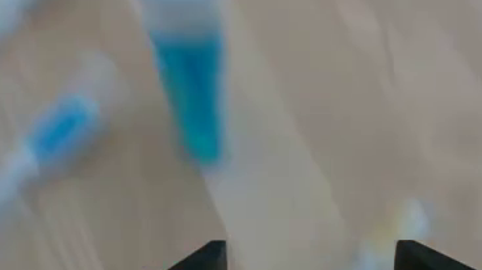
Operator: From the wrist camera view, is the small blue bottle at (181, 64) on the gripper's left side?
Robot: Yes.
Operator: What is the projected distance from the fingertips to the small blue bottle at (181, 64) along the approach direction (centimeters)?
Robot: 3 cm.
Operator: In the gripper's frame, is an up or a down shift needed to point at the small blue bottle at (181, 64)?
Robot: Up.
